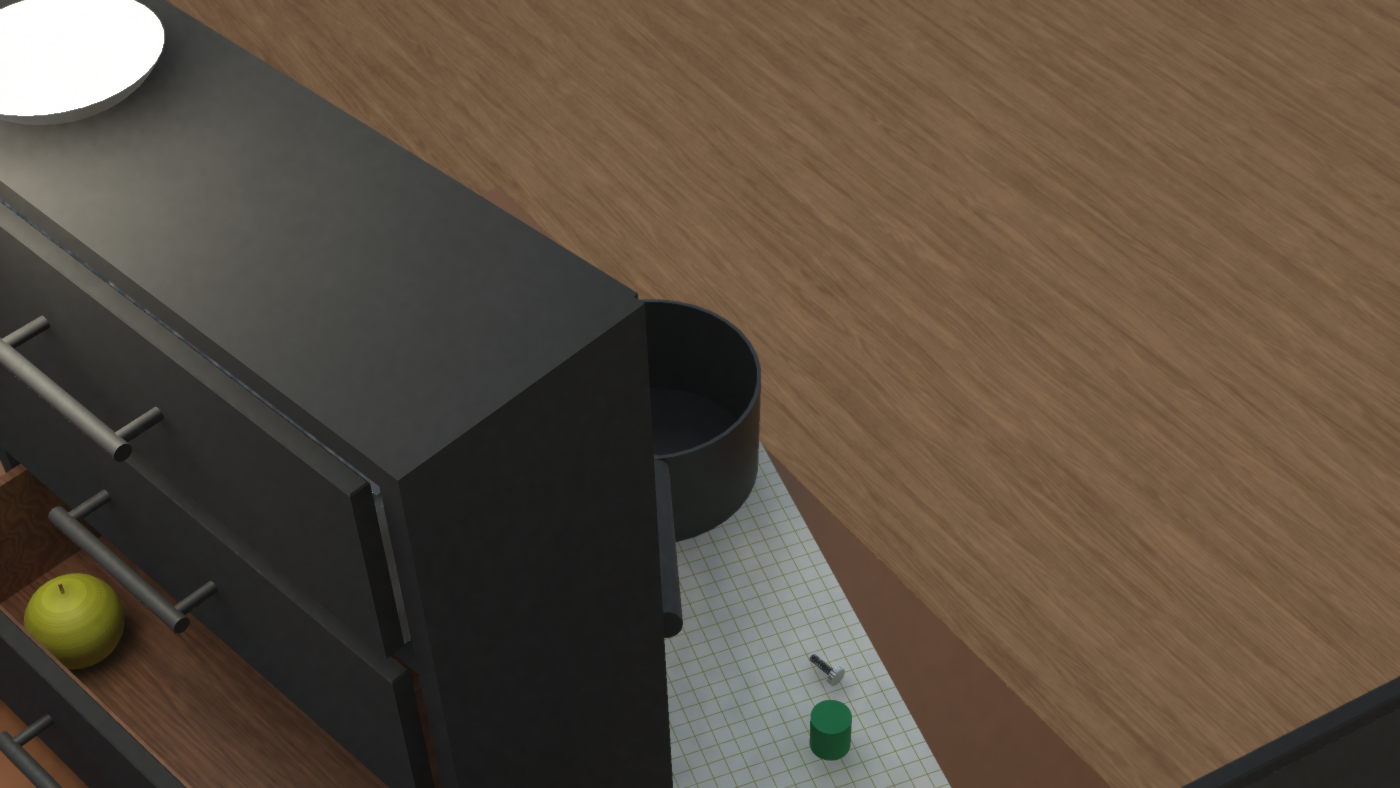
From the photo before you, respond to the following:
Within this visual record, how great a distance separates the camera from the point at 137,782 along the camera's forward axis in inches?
45.26

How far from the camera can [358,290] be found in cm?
96.4

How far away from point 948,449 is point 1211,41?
3.437 feet

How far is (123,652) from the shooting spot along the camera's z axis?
134.4 centimetres

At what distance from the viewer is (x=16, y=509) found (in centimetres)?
134.6

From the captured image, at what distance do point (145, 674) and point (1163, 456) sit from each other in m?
1.532

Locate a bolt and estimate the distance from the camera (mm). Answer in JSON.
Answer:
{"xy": [831, 672], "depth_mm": 1325}

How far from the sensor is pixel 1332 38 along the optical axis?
3154 mm

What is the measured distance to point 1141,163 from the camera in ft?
9.620

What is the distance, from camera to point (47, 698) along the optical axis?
1.203m

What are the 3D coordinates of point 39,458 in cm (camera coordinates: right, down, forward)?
(-42.5, 4.2, 123.9)

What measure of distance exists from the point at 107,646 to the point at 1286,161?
2.136 metres

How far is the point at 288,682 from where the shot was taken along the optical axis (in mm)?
1119

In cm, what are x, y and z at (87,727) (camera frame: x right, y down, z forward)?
(-37.1, 20.2, 116.5)

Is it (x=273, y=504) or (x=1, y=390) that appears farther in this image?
(x=1, y=390)

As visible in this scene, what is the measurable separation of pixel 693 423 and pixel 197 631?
0.409 meters

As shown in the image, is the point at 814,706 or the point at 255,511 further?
the point at 814,706

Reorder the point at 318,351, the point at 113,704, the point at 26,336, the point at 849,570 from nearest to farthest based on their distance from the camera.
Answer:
the point at 318,351 → the point at 26,336 → the point at 113,704 → the point at 849,570
